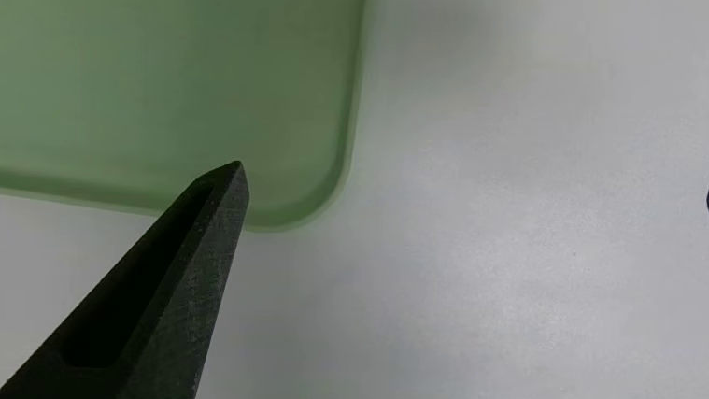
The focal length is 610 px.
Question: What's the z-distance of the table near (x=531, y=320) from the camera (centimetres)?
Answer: 26.6 cm

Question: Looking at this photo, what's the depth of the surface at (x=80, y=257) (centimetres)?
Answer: 27.7 cm

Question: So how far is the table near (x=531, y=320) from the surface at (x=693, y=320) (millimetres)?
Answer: 74 mm

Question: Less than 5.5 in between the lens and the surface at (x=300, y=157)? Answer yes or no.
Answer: no

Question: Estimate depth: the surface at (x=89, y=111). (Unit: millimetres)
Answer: 263 mm

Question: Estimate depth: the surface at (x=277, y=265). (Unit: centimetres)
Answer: 27.1 cm

